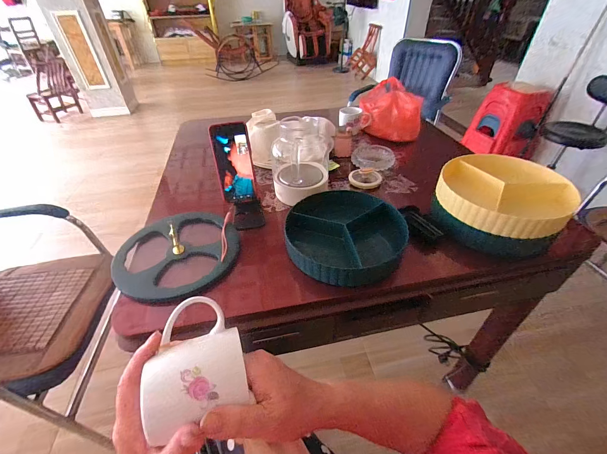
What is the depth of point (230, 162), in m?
0.59
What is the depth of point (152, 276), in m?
0.54
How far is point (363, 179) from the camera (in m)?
0.77
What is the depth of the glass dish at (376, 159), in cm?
86.7
